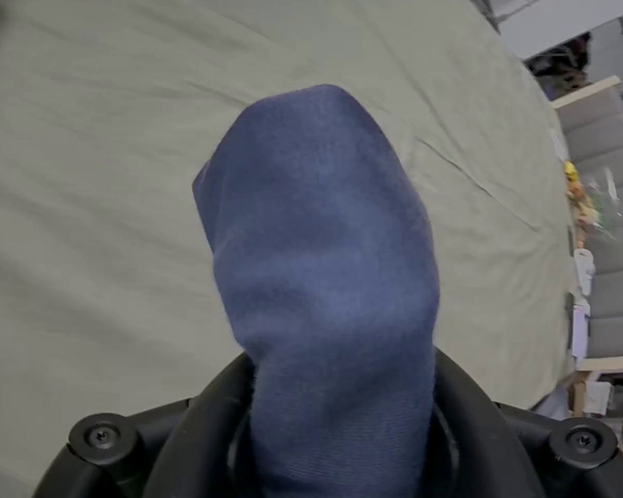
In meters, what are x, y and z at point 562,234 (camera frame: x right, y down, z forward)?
(0.738, -0.007, 0.672)

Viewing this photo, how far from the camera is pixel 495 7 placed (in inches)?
91.18

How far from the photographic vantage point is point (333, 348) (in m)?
0.059

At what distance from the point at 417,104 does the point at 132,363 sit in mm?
404

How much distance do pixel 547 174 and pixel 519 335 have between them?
1.752 feet

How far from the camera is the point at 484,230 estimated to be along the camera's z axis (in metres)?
0.389

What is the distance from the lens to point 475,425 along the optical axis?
54 millimetres

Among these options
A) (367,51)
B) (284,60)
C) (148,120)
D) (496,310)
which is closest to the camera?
(148,120)

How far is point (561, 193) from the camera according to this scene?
729mm

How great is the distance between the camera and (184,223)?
187 millimetres

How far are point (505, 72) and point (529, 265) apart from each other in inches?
23.03

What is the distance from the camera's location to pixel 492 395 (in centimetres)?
36.5

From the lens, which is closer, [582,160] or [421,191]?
[421,191]

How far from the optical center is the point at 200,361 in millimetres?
183

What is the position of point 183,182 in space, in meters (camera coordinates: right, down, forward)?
(-0.087, -0.042, 0.188)

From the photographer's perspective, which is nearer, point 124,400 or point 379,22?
point 124,400

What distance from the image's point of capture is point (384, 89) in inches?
12.05

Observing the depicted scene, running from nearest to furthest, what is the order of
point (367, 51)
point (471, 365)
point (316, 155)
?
point (316, 155)
point (367, 51)
point (471, 365)

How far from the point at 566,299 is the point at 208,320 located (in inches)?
35.43

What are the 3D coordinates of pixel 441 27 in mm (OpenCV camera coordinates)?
(255, -437, 439)

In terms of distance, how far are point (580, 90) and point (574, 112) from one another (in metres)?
0.129

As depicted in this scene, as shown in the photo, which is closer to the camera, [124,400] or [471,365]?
[124,400]

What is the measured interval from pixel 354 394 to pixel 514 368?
0.517 metres
